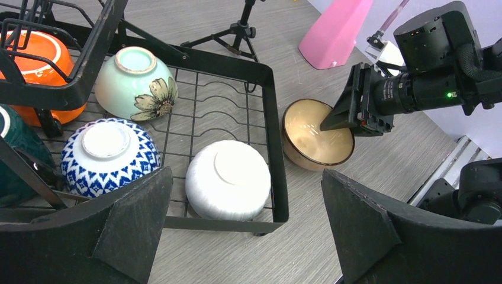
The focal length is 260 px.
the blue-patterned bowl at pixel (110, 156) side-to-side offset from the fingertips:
0.153 m left
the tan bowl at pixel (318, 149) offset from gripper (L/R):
0.124 m right
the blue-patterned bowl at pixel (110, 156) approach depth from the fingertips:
0.089 m
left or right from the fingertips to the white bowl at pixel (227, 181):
left
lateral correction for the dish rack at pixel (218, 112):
left
